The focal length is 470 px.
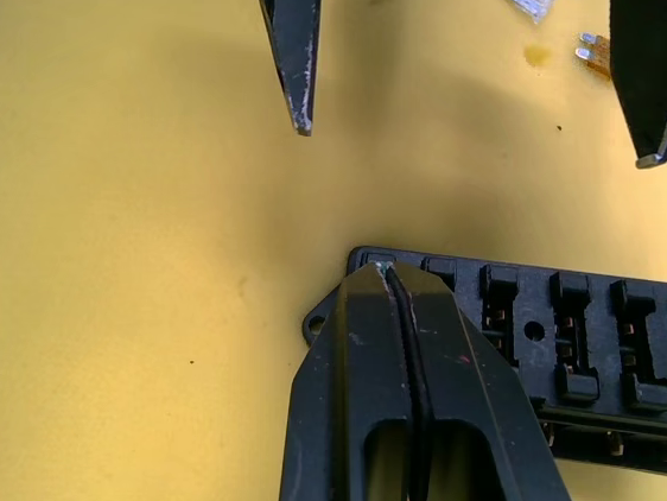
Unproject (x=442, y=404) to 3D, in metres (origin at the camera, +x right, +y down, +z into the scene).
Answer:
(0.014, 0.020, 0.060)

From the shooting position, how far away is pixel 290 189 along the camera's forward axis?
12.6cm

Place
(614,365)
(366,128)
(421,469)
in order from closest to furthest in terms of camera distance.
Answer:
(421,469), (614,365), (366,128)

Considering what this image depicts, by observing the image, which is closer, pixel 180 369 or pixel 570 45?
pixel 180 369

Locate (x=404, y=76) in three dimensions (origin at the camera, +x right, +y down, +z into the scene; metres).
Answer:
(0.023, -0.055, 0.147)

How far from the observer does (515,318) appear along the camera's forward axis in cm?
10.5

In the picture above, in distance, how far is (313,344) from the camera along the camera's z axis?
7.0 cm

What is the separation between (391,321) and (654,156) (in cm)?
6.7

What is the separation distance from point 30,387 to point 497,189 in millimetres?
131

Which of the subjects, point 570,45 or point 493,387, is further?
point 570,45

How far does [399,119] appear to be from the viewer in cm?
14.1

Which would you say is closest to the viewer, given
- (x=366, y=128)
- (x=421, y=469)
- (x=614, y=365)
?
(x=421, y=469)

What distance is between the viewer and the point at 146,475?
10.3 centimetres

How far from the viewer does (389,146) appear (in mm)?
137

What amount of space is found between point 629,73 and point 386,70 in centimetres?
6.9

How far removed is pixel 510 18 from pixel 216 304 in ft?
0.474

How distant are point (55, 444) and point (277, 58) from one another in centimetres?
9.4

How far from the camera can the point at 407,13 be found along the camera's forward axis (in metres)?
0.156

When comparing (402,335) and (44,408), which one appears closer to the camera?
(402,335)

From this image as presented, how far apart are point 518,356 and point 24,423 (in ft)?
0.353

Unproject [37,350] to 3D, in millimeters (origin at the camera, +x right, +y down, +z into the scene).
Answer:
(-66, 22, 107)

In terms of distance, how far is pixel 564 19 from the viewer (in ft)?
0.564

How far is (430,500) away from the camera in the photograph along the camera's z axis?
6.3 cm
